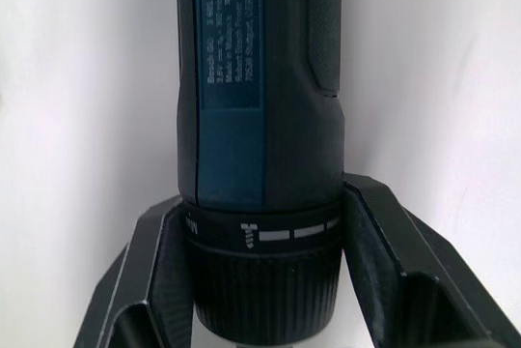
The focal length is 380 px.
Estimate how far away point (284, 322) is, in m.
0.081
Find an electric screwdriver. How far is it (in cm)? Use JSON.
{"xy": [261, 121], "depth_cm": 7.2}
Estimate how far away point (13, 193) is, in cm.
15.3
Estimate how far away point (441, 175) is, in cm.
11.9
